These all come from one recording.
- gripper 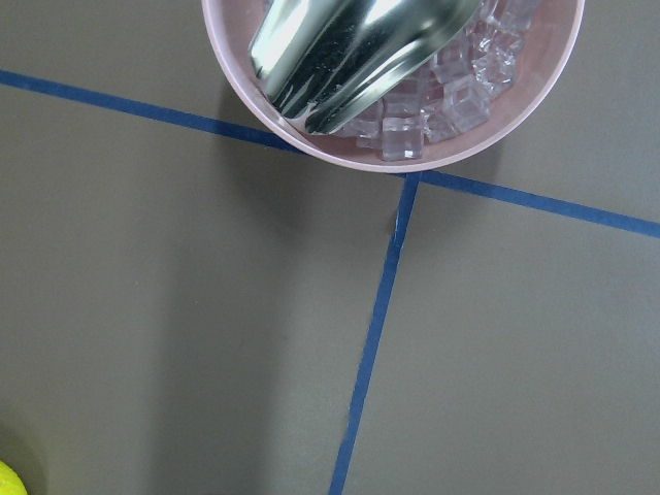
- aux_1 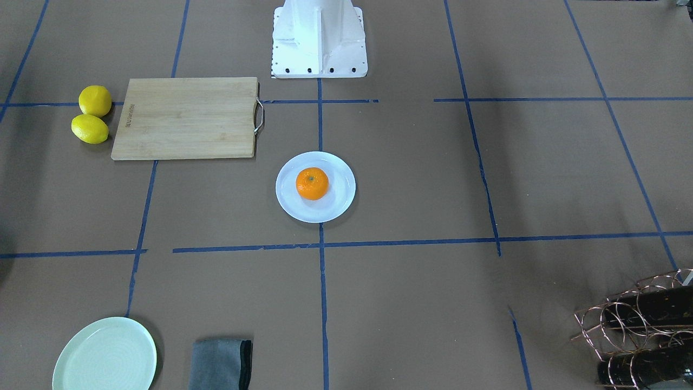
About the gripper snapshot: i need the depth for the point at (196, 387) Approx. 35.6 centimeters.
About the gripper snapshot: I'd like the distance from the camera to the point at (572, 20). Approx. 25.0 centimeters.
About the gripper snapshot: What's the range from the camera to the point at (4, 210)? Approx. 35.4 centimeters.
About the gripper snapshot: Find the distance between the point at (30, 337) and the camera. Approx. 35.7 centimeters.
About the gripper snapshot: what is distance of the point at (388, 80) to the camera Approx. 26.4 centimeters.
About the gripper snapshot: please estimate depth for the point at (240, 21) Approx. 28.7 centimeters.
